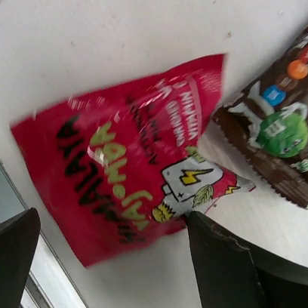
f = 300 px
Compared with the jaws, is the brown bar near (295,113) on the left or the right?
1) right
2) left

1)

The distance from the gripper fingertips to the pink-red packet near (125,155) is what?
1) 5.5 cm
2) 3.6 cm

2)

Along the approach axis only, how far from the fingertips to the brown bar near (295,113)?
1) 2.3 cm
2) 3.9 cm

1)

